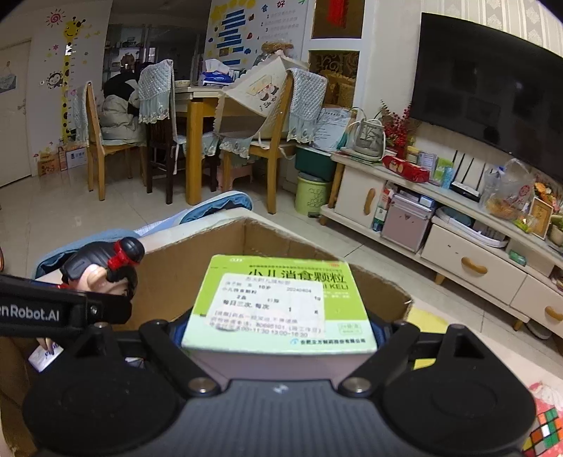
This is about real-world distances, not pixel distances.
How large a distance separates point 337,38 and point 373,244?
1.255m

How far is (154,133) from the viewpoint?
129.4 centimetres

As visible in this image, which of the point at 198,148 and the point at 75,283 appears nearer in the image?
the point at 75,283

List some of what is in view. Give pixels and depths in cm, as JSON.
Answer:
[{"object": "light medicine box", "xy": [281, 302], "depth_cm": 11.2}]

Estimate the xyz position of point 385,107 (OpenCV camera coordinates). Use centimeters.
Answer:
(57.1, -75.8, 119.3)

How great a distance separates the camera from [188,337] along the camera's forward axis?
0.305ft

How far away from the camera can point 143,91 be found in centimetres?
105.2

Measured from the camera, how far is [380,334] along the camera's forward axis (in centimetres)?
9.3

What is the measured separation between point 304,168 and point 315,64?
72.7 centimetres

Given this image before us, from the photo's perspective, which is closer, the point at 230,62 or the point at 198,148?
the point at 198,148

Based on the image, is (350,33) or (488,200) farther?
(350,33)

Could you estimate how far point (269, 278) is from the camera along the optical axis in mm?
126

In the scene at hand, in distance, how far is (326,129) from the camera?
1.391m

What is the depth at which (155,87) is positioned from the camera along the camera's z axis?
1.005m

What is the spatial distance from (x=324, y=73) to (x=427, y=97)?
0.668 m

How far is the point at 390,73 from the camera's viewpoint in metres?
1.097

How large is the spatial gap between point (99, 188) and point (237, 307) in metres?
1.725

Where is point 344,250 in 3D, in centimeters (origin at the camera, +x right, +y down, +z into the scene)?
(30.3, 1.7, 121.4)
